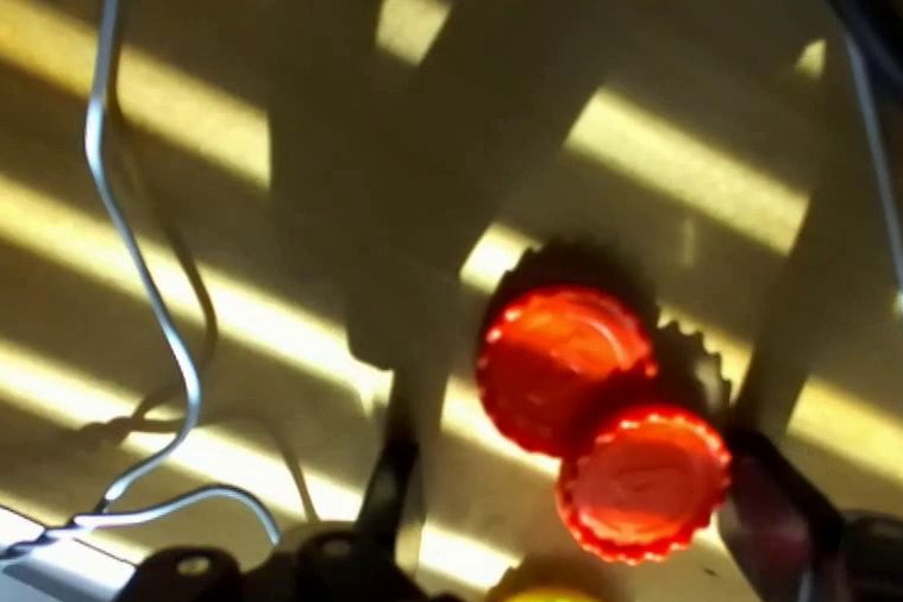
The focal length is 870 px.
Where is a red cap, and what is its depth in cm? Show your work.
Pixel: (643, 484)
Opposite edges: (582, 544), (707, 423)
Size in pixels = √((707 - 582)² + (544 - 423)²) = 174 px
Real size ≈ 3.1 cm
Distance from the camera = focal length · real size / size in pixels = 870 · 3.1 / 174 = 15.5 cm
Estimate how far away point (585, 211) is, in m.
0.15
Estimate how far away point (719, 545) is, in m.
0.17
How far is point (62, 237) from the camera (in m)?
0.15
